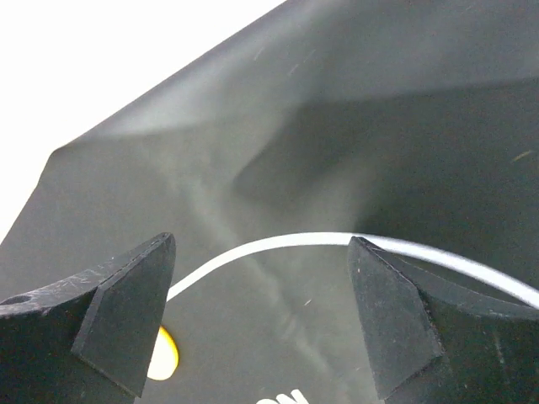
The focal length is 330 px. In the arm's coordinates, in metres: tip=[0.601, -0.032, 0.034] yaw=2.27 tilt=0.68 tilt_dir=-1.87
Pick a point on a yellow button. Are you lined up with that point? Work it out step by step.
Yellow button: at (165, 358)
Where the gripper would land, going straight down: (279, 225)
Gap right in the image ≈ -0.086 m
Gap up in the image ≈ -0.117 m
Image right, in the arm's axes = (cos(yaw), sin(yaw)) = (cos(2.27), sin(2.27)) = (-0.644, 0.765)
Image up, in the arm's axes = (-sin(yaw), cos(yaw)) = (-0.765, -0.644)
Move = gap right × image right + gap up × image up = -0.086 × (-0.644, 0.765) + (-0.117) × (-0.765, -0.644) = (0.145, 0.010) m
Target = tip + move = (0.601, -0.032) + (0.145, 0.010) = (0.746, -0.022) m
Length of the move = √(0.145² + 0.010²) = 0.145 m
Lined up (within 0.02 m)? 0.145 ≥ 0.02, so no
